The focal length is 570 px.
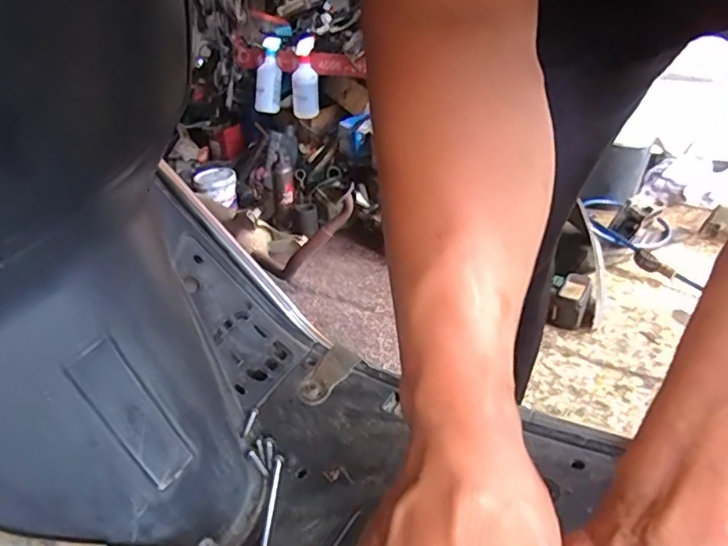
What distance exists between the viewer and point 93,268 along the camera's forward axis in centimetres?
36.5

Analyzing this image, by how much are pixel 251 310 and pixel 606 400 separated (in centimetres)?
66.1

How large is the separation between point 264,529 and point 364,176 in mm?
1313

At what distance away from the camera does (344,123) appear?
1.69 metres

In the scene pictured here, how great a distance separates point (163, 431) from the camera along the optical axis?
412 mm

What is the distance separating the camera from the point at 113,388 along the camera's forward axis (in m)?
0.39

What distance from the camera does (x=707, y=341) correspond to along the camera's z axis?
248 mm

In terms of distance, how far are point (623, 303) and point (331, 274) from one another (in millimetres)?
635

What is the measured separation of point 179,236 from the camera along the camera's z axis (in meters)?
0.59

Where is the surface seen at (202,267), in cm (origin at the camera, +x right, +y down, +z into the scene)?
(-17.2, -0.6, 60.0)

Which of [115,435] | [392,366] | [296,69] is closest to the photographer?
[115,435]

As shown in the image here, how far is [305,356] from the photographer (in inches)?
23.49

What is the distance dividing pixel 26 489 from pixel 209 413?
134mm

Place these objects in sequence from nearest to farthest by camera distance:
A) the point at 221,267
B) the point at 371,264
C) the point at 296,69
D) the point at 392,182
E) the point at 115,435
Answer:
the point at 392,182 → the point at 115,435 → the point at 221,267 → the point at 371,264 → the point at 296,69

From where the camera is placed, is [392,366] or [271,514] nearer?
[271,514]

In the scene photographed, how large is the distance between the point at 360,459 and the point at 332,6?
154.6cm

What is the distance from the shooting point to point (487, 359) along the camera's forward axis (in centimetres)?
25.6

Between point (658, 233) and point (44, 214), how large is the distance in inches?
57.10

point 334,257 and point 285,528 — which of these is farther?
point 334,257

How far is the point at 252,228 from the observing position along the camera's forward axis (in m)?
1.32

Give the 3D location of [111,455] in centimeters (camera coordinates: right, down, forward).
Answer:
(-17.2, 12.5, 38.7)

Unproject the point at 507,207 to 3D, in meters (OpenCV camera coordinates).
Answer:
(0.069, -0.032, 0.276)

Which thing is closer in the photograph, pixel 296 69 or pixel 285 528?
pixel 285 528
